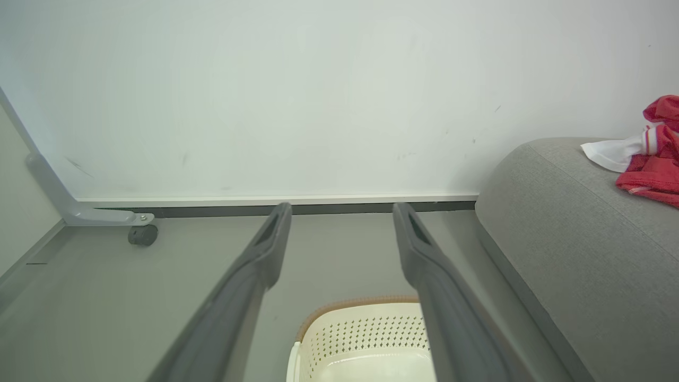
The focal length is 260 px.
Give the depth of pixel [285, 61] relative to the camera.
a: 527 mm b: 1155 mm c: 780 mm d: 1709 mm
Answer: a
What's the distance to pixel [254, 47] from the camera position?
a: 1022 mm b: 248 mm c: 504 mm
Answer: c
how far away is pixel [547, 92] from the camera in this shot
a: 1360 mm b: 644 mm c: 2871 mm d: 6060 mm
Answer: b
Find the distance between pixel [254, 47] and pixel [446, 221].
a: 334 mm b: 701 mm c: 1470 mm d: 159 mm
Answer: b
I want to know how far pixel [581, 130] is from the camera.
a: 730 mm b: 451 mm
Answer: a
